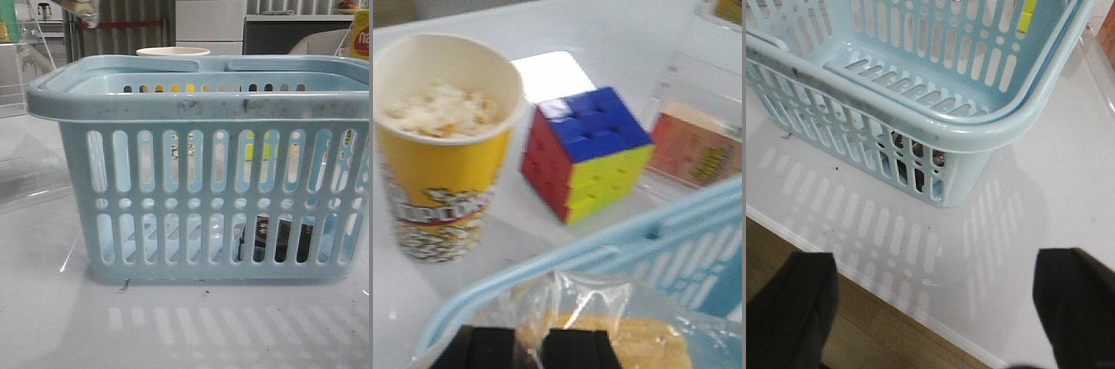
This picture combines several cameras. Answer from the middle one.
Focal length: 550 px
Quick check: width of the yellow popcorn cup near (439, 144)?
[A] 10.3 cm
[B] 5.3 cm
[A]
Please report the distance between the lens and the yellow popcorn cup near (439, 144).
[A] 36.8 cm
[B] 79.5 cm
[A]
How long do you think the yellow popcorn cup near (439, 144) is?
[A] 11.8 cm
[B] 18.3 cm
[B]
